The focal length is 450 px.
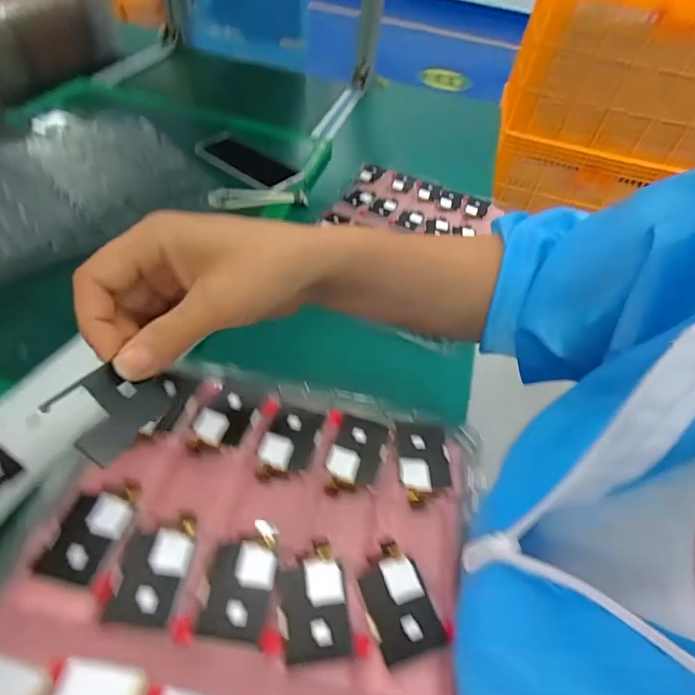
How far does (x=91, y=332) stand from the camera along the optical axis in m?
0.201

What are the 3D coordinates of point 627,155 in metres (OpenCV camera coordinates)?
(0.827, -0.568, 1.332)

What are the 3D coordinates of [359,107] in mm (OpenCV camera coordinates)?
(25, -517, 972)

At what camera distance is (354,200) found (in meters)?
0.649

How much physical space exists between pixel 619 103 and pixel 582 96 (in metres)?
0.100

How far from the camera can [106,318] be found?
0.205 metres

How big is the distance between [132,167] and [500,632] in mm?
629

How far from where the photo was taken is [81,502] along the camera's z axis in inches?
9.84

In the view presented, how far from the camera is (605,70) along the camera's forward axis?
1202 mm

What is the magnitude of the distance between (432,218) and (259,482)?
49.5cm

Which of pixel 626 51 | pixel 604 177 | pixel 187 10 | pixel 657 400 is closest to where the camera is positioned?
pixel 657 400

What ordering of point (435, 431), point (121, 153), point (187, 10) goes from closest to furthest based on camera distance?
1. point (435, 431)
2. point (121, 153)
3. point (187, 10)

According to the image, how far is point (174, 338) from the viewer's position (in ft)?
0.674

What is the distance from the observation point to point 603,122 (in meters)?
1.279

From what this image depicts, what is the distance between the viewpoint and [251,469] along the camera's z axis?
278mm

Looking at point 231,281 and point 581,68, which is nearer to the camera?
point 231,281

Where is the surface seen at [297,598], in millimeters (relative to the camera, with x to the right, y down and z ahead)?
(-26, 130, 233)

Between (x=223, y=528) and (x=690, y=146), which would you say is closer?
(x=223, y=528)

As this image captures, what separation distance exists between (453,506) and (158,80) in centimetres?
96.7

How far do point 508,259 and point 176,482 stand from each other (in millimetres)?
260

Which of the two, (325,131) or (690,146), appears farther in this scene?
(690,146)

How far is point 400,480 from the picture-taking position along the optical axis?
0.923ft

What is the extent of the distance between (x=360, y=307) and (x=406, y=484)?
0.377ft
